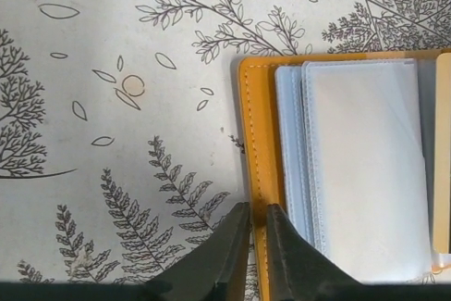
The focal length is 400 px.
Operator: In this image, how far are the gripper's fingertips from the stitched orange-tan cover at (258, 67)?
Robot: 5.4 centimetres
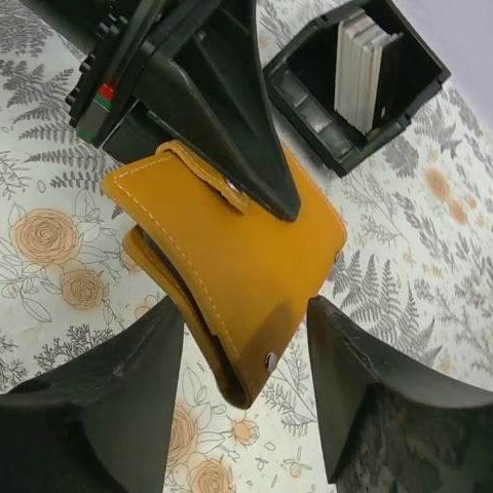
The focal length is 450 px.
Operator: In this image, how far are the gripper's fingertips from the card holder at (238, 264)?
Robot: 1.5 centimetres
